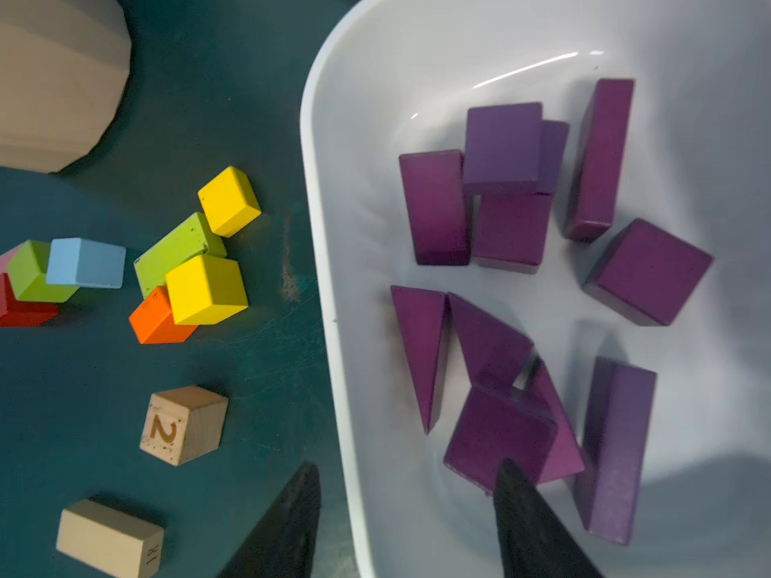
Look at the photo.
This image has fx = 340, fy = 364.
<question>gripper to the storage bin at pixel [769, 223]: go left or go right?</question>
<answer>Right, as far as I can tell.</answer>
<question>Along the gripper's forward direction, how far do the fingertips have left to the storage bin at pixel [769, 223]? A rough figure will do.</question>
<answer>Roughly 53 mm.</answer>
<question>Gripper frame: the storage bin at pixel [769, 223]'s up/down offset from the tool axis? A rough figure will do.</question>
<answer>About 54 mm up.</answer>
